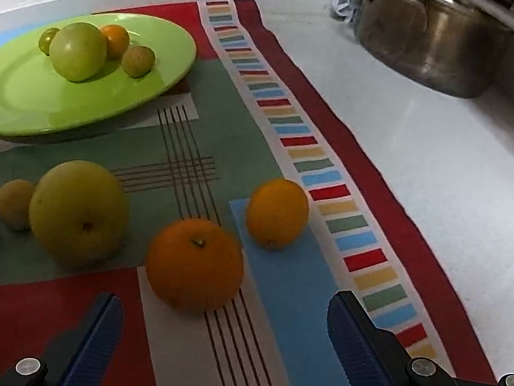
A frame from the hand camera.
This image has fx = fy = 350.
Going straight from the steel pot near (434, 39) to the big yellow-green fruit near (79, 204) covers 357 millimetres.
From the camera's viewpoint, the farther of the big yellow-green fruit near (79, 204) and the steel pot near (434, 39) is the steel pot.
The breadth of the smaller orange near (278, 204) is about 30 millimetres.
